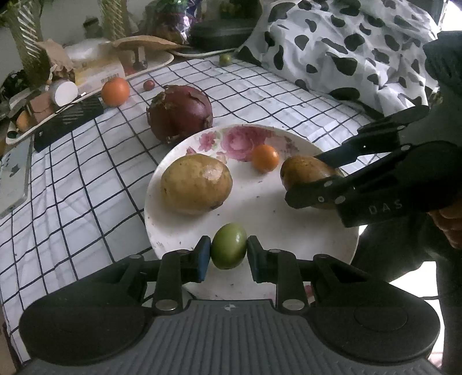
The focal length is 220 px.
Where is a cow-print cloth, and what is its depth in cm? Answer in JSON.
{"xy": [346, 43], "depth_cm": 40.1}
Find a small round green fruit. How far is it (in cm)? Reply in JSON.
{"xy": [228, 250], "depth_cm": 13.8}
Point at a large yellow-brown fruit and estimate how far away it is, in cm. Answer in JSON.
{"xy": [196, 184], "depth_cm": 16.4}
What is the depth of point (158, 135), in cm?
22.9
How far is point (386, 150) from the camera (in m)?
0.144
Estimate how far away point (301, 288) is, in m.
0.068
